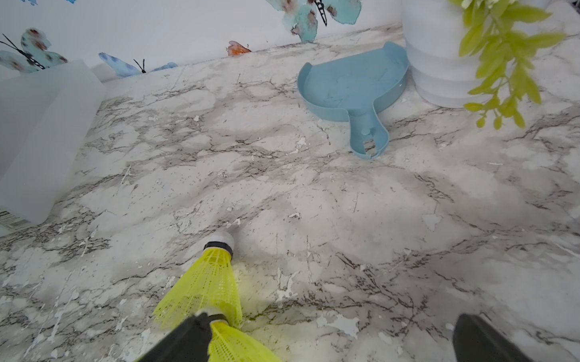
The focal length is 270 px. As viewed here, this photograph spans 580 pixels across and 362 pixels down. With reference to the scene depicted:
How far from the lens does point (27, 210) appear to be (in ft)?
1.182

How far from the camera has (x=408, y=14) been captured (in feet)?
0.746

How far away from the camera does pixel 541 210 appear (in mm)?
190

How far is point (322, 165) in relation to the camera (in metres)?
0.286

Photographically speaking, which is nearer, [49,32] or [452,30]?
[452,30]

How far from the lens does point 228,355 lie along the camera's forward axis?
0.174 meters

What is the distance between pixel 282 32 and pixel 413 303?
1.339 feet

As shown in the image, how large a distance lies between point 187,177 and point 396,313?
269 millimetres

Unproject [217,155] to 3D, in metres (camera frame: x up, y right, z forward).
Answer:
(0.029, -0.086, 0.346)

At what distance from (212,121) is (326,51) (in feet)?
0.633

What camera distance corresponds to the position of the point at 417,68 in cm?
25.7

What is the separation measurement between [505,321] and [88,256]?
1.285 feet

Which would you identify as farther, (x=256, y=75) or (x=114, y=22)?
(x=114, y=22)

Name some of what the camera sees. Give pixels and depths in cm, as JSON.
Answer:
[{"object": "blue dustpan", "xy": [354, 83], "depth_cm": 33.3}, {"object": "shuttlecock", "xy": [209, 282], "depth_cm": 20.4}, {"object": "white flower pot", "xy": [437, 59], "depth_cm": 22.8}]

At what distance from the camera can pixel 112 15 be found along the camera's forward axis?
466mm

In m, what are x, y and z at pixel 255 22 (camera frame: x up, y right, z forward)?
(0.233, -0.051, 0.432)

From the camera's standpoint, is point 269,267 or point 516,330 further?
point 269,267

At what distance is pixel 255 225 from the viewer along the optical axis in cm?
27.2
